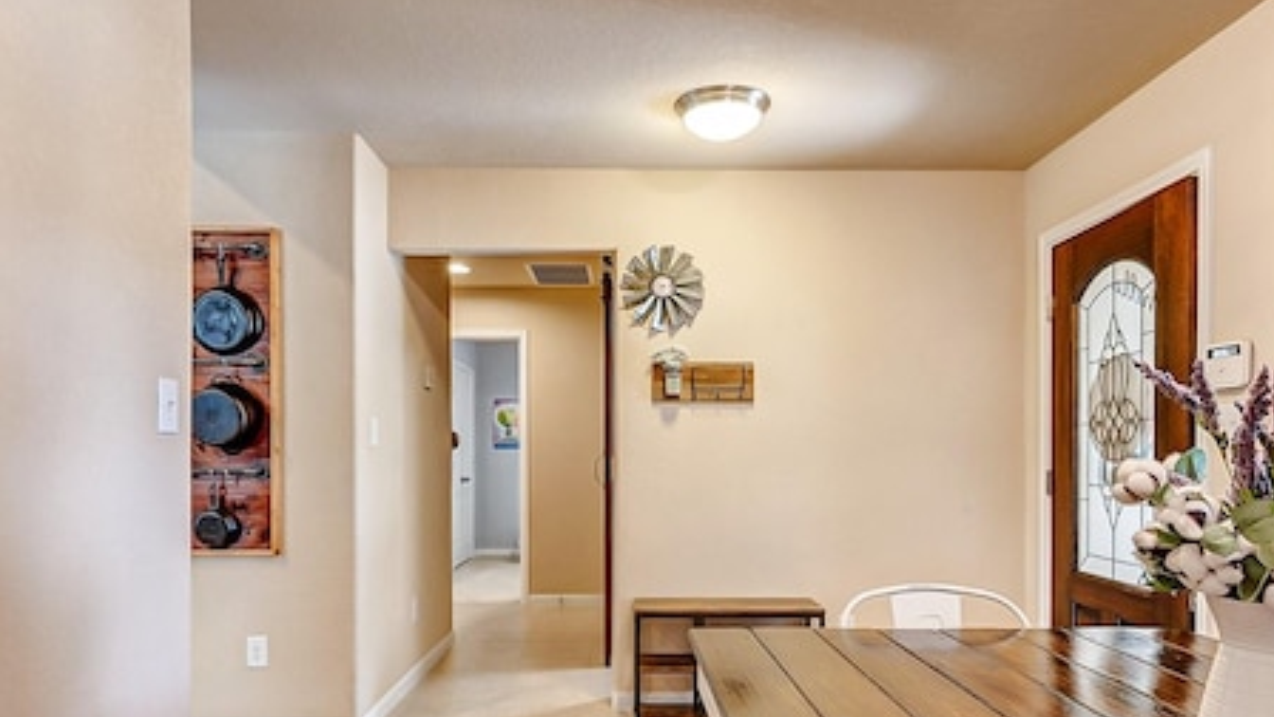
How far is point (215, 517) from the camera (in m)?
3.193
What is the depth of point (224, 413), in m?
3.160
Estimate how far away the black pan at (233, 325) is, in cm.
318.9
